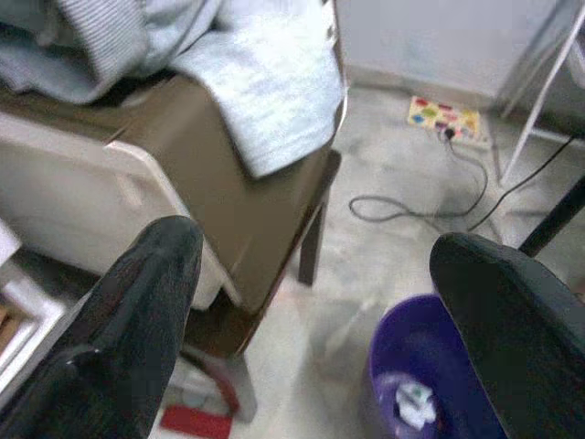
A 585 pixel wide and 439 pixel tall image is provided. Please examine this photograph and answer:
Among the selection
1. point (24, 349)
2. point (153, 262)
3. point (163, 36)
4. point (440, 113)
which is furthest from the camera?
point (440, 113)

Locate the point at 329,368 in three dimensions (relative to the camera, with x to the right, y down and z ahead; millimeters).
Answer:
(86, 342, 849)

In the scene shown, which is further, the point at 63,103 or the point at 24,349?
the point at 24,349

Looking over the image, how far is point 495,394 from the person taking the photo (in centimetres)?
7.6

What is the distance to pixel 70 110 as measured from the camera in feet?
0.706

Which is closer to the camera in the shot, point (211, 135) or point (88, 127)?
point (88, 127)

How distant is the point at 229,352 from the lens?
1.432 ft

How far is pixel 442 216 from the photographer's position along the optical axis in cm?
113.7

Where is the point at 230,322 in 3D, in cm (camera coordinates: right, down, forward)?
(-7.5, 12.7, 45.6)

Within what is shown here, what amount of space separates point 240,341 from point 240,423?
1.405ft

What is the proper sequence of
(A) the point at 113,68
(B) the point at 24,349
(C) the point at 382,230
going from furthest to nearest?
(C) the point at 382,230, (B) the point at 24,349, (A) the point at 113,68

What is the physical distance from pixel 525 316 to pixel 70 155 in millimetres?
233

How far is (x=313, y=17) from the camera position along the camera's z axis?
30.9cm

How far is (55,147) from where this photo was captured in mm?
215

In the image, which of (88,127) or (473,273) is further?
(88,127)

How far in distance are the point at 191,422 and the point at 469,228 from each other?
90.7 centimetres

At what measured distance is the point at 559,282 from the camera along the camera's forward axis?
0.227 ft

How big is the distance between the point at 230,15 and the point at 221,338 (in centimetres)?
34.3

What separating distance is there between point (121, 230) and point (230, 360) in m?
0.225

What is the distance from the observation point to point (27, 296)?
38.4 cm

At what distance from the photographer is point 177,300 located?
81mm

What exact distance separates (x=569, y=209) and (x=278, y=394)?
70.3cm

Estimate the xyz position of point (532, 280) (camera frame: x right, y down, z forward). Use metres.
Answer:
(0.045, 0.012, 0.069)
